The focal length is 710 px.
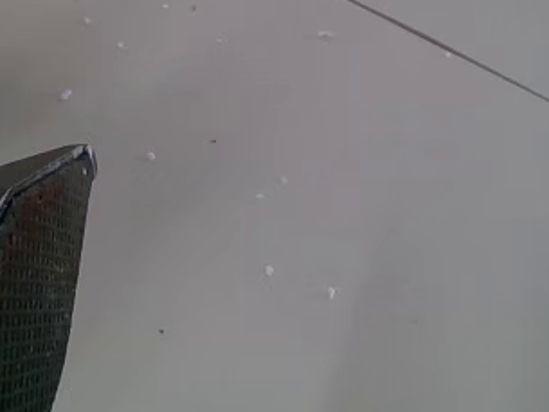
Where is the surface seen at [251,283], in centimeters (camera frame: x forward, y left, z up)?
(23.8, 0.8, -2.5)

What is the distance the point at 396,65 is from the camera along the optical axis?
0.314 metres

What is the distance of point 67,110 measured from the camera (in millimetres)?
256

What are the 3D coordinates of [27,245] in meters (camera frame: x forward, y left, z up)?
(0.075, 0.026, -0.004)

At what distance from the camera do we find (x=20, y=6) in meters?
0.279

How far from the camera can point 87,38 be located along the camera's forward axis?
0.910 feet

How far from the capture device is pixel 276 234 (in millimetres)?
250

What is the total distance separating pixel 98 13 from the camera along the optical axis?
0.286m

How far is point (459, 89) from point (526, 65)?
0.142 feet

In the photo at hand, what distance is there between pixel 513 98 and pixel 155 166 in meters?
0.168

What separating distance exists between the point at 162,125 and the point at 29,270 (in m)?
0.192

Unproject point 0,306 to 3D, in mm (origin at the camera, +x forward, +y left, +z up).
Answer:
(68, 26, -10)

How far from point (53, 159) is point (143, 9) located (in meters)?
0.219

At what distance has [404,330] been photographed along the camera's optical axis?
9.39 inches

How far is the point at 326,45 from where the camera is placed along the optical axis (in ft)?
1.018

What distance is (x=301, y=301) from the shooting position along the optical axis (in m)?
0.238

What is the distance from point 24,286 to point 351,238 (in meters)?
0.189

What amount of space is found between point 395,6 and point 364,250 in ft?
0.461
